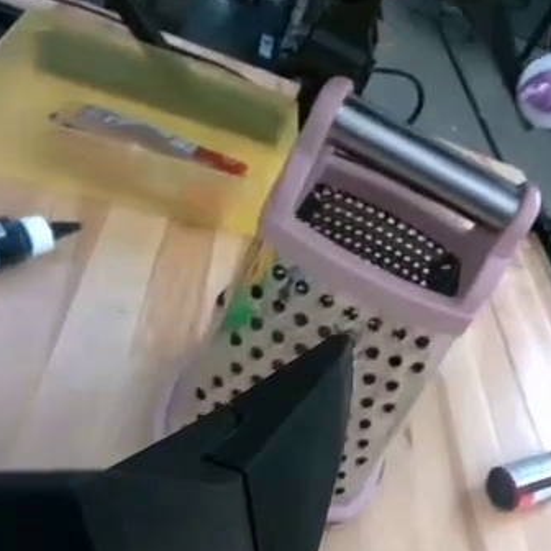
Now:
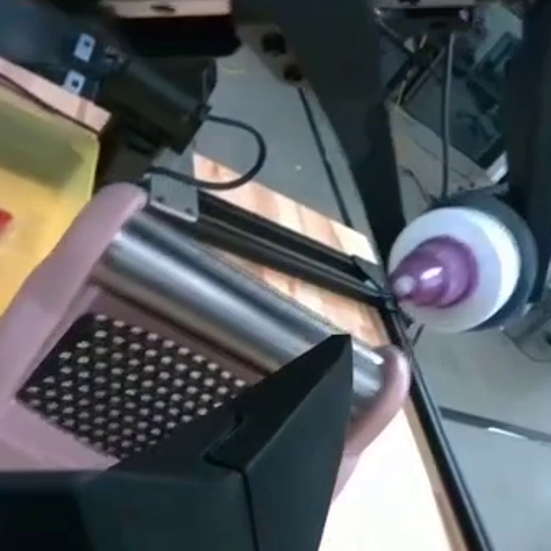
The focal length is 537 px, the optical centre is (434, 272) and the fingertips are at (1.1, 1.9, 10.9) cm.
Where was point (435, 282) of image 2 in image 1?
[543, 90]
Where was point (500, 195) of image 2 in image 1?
out of view
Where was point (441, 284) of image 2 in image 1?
[546, 92]
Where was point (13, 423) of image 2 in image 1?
[298, 228]
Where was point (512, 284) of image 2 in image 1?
out of view
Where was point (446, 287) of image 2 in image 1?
[549, 95]
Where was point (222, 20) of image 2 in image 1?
out of view
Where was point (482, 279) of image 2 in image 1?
out of view
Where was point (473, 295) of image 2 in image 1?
out of view
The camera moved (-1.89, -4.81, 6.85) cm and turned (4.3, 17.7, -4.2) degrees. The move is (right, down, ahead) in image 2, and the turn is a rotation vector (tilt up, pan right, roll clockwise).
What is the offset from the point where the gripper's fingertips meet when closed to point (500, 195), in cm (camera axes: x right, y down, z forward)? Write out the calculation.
Same point in image 1: out of view, so can't triangulate
Depth by eye ≈ 14.1 cm
Right of the camera = (x - centre x) * depth / focal length = (500 - 434) * 14.1 / 537 = 1.7 cm
Down from the camera = (y - centre y) * depth / focal length = (195 - 272) * 14.1 / 537 = -2.0 cm
From the fingertips = (right, down, depth) - fingertips = (1.7, -2.0, 14.1) - (1.1, 1.9, 10.9) = (0.6, -3.9, 3.2) cm
Between the fingers? no
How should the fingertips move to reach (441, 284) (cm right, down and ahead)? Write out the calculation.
Same point in image 1: (546, 92)
Lens distortion: small
With the camera's turn undone = (546, 92) rotated by (-4.3, -17.7, 4.2) degrees = (389, 141)
Parallax in y = 141 - 284 = -143 px
Pixels from centre = 141 - 272 = -131 px
Depth = (focal length * move down - pixels from centre * move ahead) / parallax = (537 * (-4.81) - (-131) * 6.85) / (-143) = (-2582.97 - (-897.35)) / (-143) = -1685.62 / (-143) = 11.8 cm
Right of the camera = (x - centre x) * depth / focal length = (441 - 434) * 11.8 / 537 = 0.2 cm
Down from the camera = (y - centre y) * depth / focal length = (284 - 272) * 11.8 / 537 = 0.3 cm
From the fingertips = (right, down, depth) - fingertips = (0.2, 0.3, 11.8) - (1.1, 1.9, 10.9) = (-0.9, -1.6, 0.9) cm
Between the fingers? maybe
